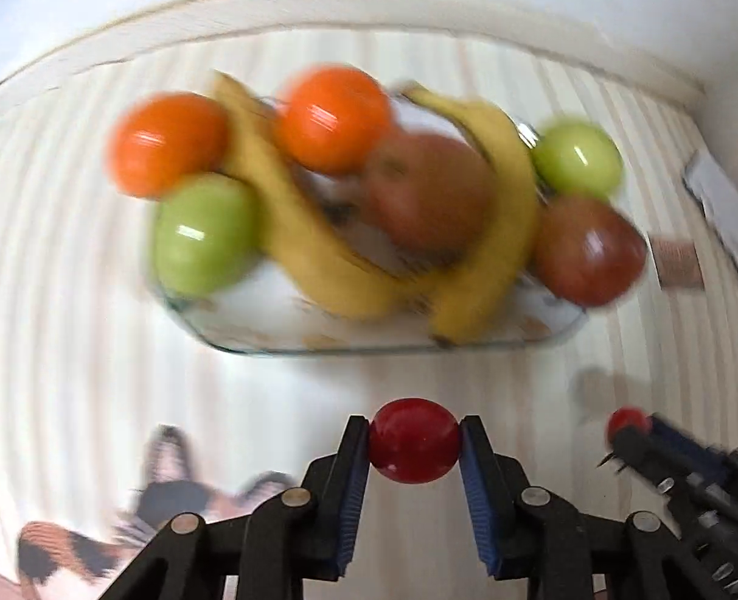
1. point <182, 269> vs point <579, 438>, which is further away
Point <579, 438>
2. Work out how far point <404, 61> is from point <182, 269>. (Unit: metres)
Approximately 0.241 meters
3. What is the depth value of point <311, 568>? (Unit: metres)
Approximately 0.061 meters
